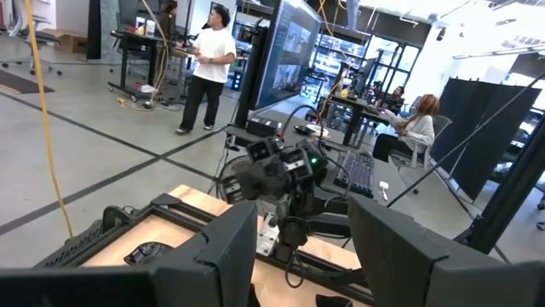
Prompt: Taking pixel (292,225) as the reference, how far behind it is pixel (515,258) in depth?
A. 14.0 ft
B. 6.9 ft
Response: B

Prompt: Need the closer of pixel (180,60) and pixel (337,170) to the camera.
A. pixel (180,60)
B. pixel (337,170)
Response: B

Prompt: How far from the camera would you say pixel (454,38) is?
A. 8.8 ft
B. 14.8 ft
Response: B

Prompt: distance from camera to pixel (54,262)?
A. 5.7 ft
B. 1.7 ft
C. 10.6 ft
D. 3.1 ft
Response: B

Prompt: Camera distance of pixel (355,57)?
A. 4.6 ft
B. 28.9 ft
C. 8.5 ft
D. 15.7 ft
Response: D

Prompt: Please determine how far apart pixel (337,170) and pixel (355,57) are.
A. 22.4 ft
B. 8.5 ft
C. 13.8 ft
D. 5.3 ft
Response: C

Prompt: Could you work out the distance between pixel (54,262) and pixel (180,60)?
A. 7.5 ft
B. 1.9 ft
C. 14.7 ft
D. 3.8 ft
Response: C

